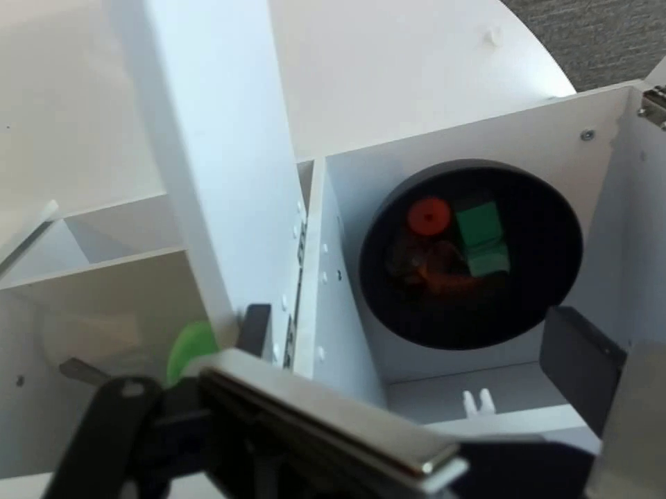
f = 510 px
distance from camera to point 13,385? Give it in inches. 14 inches
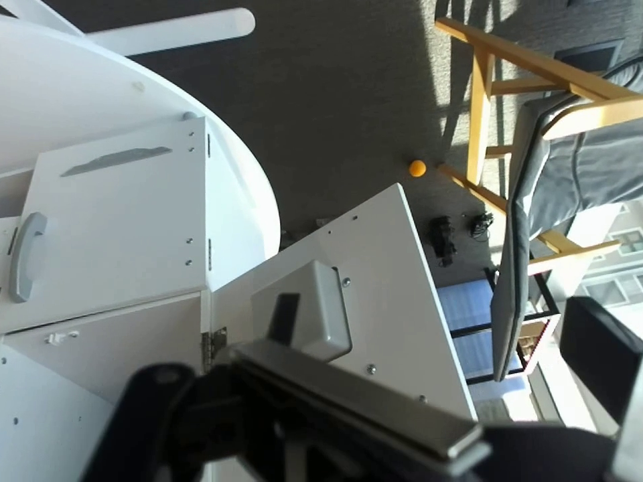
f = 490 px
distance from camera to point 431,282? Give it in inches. 16 inches
